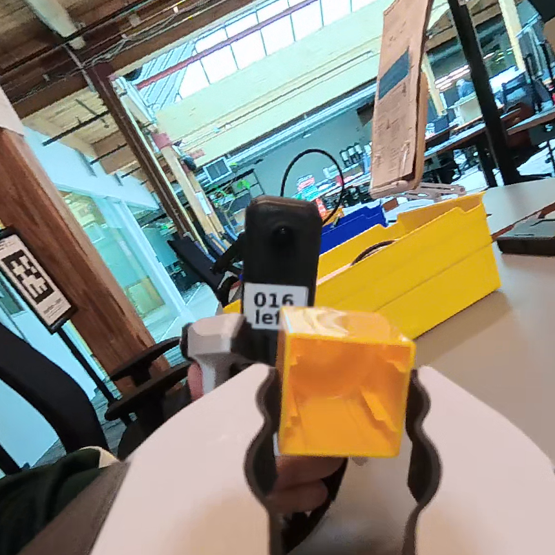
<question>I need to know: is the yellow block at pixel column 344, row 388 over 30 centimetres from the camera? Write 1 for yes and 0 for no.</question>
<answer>0</answer>
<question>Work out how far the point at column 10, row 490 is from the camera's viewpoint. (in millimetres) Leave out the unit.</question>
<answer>358</answer>
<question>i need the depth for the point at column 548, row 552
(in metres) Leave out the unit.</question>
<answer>0.065</answer>
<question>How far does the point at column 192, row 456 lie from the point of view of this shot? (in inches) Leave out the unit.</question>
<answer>3.7</answer>
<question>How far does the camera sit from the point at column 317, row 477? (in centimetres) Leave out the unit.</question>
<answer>25.1</answer>
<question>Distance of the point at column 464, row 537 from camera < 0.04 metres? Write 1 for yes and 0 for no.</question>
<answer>0</answer>
